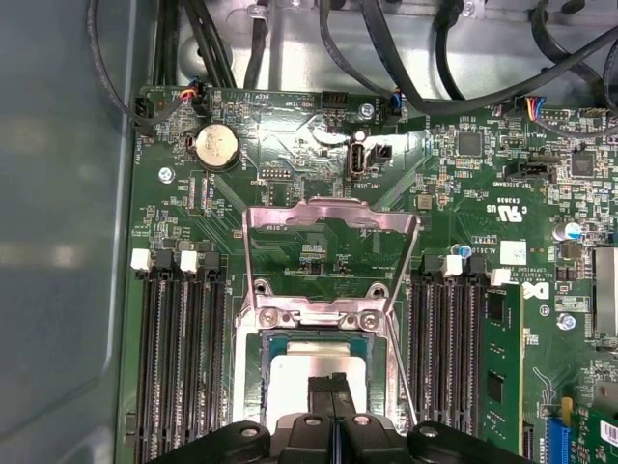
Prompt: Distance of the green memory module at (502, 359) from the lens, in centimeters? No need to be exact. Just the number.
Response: 16

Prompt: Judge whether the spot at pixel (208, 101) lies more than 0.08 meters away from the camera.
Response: yes

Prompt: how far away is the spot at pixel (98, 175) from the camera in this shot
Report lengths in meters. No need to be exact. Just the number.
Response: 0.16

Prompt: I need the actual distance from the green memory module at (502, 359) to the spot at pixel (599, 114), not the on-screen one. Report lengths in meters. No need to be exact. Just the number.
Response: 0.13

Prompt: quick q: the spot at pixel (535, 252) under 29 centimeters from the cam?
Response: yes

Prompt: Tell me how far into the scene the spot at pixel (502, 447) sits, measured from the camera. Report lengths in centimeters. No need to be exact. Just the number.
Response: 16

